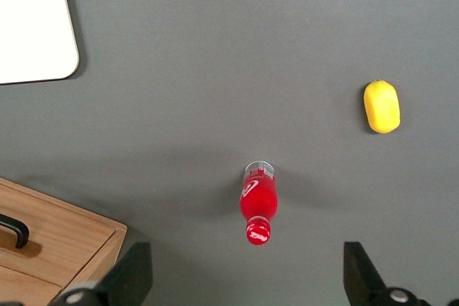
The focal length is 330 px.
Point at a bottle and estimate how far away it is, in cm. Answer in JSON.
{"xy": [259, 195], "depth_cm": 43.1}
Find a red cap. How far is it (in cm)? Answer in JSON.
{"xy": [259, 228], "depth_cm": 37.5}
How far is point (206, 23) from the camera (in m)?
0.488
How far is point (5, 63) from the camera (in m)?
0.496
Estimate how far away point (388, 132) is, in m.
0.499
